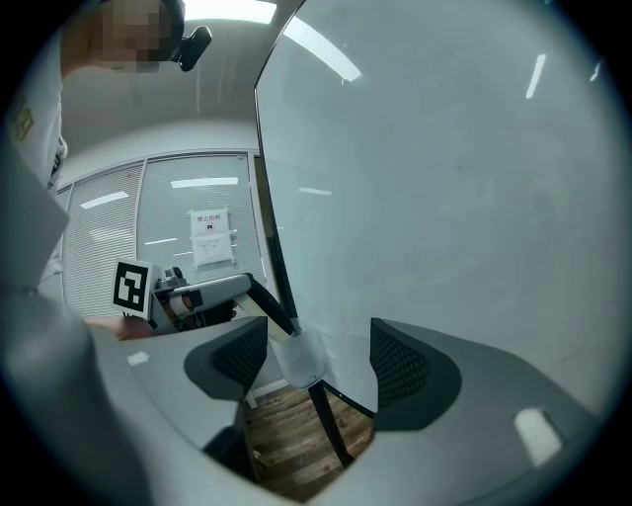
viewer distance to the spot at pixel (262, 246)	1311 mm
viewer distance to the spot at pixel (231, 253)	1168 mm
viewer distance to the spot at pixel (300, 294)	257 mm
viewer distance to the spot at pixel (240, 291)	167 mm
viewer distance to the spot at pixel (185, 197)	1038 mm
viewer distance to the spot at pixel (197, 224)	1055 mm
